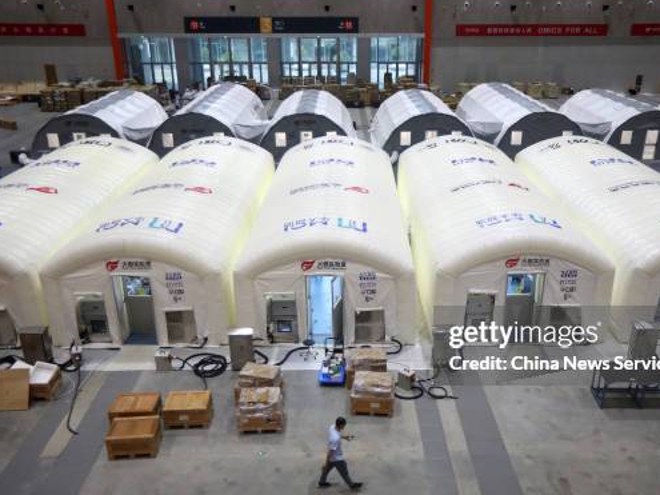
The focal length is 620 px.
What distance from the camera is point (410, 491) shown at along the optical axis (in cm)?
956

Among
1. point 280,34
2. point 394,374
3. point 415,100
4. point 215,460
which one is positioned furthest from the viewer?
point 280,34

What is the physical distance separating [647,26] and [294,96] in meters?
26.2

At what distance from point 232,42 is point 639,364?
37.8 meters

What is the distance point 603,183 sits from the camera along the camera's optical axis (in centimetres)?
1622

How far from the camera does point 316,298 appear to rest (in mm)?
13792

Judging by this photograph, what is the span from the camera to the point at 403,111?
2687 cm

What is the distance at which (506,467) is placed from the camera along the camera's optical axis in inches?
395

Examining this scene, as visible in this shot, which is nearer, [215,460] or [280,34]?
[215,460]

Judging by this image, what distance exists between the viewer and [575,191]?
16464 millimetres

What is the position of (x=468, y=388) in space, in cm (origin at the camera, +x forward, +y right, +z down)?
(1213, 276, 281)

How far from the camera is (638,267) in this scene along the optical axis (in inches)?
498

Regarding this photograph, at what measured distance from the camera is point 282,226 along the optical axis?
1373 cm

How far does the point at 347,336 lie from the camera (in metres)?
13.5

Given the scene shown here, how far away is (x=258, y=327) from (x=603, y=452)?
7.25m

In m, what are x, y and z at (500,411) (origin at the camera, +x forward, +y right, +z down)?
(11.44, 3.21, 3.08)

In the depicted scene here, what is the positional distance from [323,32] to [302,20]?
153 centimetres

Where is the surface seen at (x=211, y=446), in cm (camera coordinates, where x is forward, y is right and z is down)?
(1075, -205, 343)

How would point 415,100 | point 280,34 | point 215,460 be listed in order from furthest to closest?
point 280,34 → point 415,100 → point 215,460

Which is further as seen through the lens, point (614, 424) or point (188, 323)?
point (188, 323)

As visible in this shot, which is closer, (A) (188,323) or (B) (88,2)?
(A) (188,323)

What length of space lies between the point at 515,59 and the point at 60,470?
3914 centimetres

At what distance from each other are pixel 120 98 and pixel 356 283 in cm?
2143
